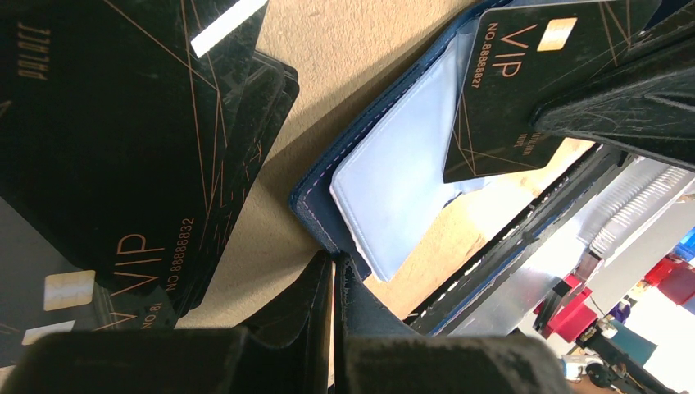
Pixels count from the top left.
Give the depth of the spot at pixel <23, 269> relative to the camera. (in centimetres) 6.9 centimetres
Which is the closer of the two, the spot at pixel <411, 127> or the spot at pixel <298, 115>? the spot at pixel <298, 115>
Looking at this photo, what's the depth of the black card at <508, 89> in centimetres? 12.9 centimetres
I want to know how far the spot at pixel <672, 336> is from the camera. (in centimetres) 217.9 centimetres
Work out how far the spot at pixel <633, 330> is from the camera's viewpoint. (in centimetres) 226.4 centimetres
What's farther from the viewpoint: the spot at pixel <145, 64> or the spot at pixel <456, 264>? the spot at pixel <456, 264>
